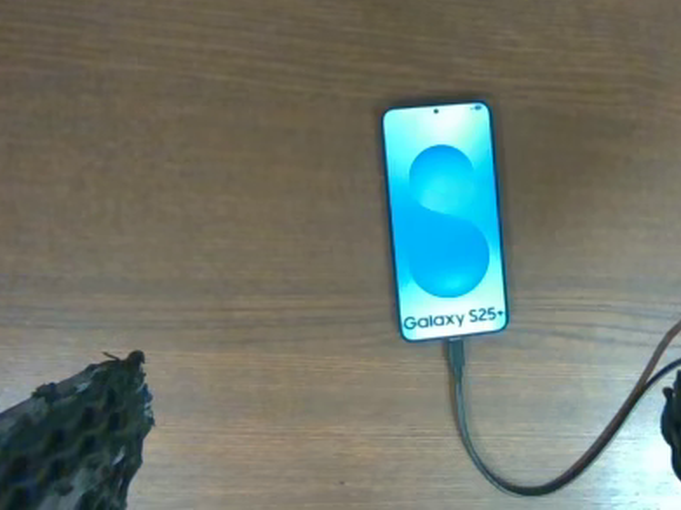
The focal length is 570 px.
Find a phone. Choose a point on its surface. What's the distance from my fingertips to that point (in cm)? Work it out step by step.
Where the fingertips would meet: pixel (411, 397), depth ≈ 9.5 cm
Phone: pixel (441, 164), depth ≈ 38.1 cm
Ahead = object depth − fingertip depth = 38.1 − 9.5 = 28.6 cm
Right of the fingertips ≈ 1.7 cm
Down from the fingertips ≈ -5.6 cm
Distance = √(ahead² + right² + down²) = √(28.6² + 1.7² + (-5.6)²) = 29.2 cm
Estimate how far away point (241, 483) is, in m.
0.377
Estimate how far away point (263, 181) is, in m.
0.374
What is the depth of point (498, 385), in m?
0.398
